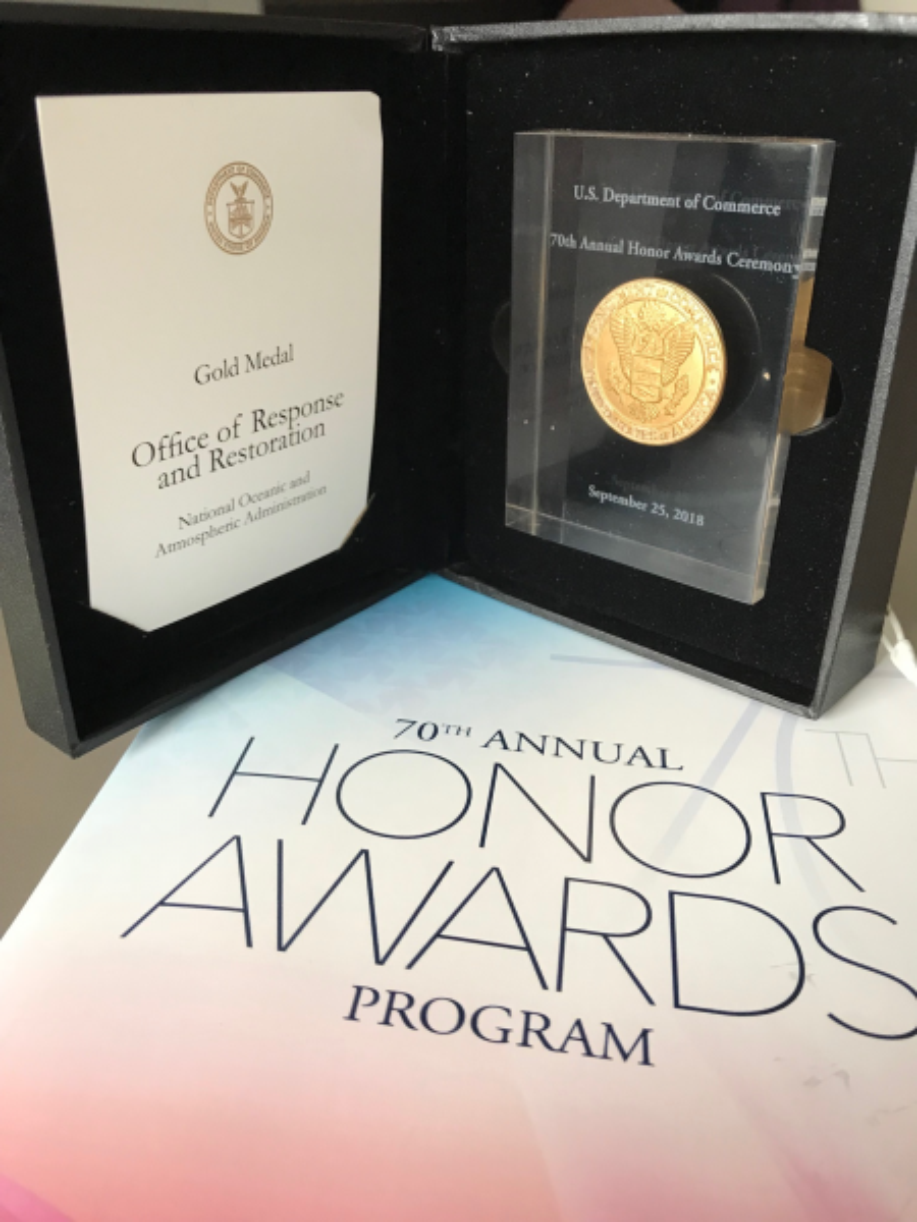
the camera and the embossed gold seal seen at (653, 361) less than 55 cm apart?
Yes.
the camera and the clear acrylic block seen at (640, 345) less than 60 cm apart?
Yes.
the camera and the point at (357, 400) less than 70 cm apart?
Yes.
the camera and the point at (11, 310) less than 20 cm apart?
No.
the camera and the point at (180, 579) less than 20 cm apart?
No.
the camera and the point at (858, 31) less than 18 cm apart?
No.
